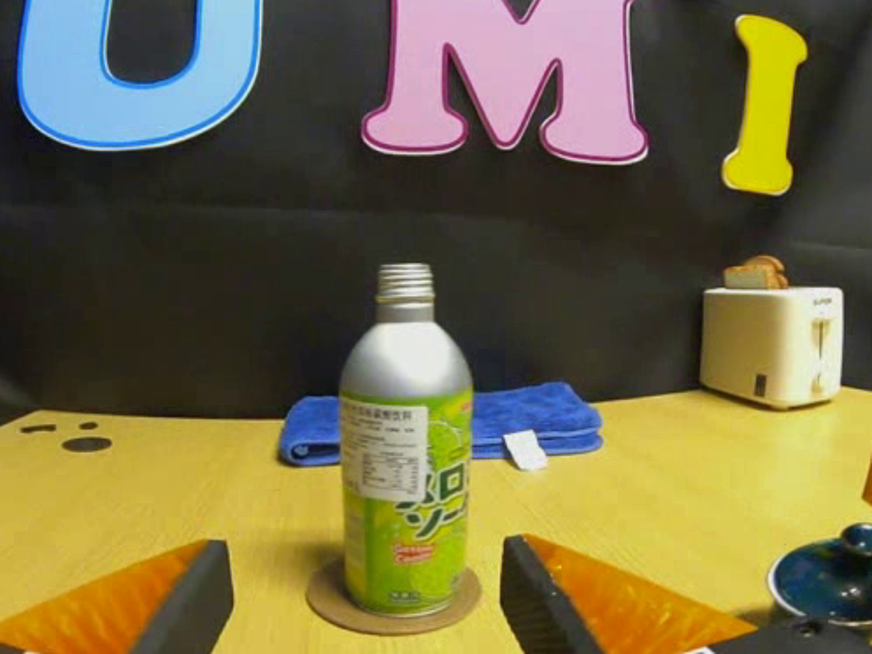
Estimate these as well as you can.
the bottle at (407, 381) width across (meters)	0.06
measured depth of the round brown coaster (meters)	0.27
